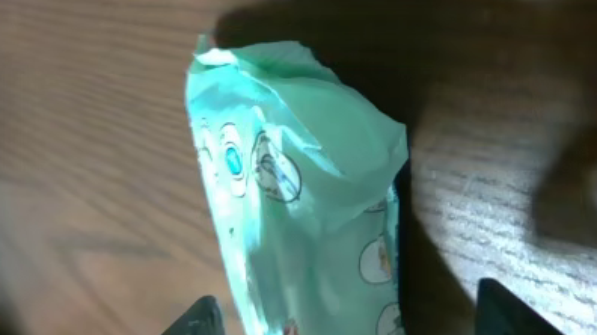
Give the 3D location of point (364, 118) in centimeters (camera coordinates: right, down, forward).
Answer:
(1.4, -1.0, 9.9)

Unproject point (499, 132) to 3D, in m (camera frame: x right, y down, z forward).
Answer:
(0.041, -0.007, 0.097)

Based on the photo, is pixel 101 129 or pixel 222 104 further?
pixel 101 129

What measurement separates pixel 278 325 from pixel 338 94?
0.048 meters

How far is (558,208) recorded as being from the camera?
0.095 metres

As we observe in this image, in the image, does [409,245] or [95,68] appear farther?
[95,68]

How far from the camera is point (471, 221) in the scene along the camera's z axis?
109mm

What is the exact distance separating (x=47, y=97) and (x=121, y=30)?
7.5cm

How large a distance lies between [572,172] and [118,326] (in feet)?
0.789

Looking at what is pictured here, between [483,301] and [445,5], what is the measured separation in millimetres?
58

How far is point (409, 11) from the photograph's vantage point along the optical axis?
100mm

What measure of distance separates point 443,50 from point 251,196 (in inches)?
1.95

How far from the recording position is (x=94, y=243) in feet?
0.804

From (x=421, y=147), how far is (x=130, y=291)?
17.9 cm

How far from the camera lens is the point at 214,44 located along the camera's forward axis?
5.54 inches

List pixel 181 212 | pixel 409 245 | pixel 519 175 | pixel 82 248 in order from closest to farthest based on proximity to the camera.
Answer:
pixel 519 175, pixel 409 245, pixel 181 212, pixel 82 248

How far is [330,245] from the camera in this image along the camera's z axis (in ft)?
0.335

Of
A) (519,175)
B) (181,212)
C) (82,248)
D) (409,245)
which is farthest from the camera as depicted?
(82,248)

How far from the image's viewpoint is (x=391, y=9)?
10.3 cm

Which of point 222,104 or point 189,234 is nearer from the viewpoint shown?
point 222,104

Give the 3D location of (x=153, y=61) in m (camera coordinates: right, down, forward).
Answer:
(-0.047, -0.035, 0.163)

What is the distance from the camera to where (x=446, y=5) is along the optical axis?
95mm

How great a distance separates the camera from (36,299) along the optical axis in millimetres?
334
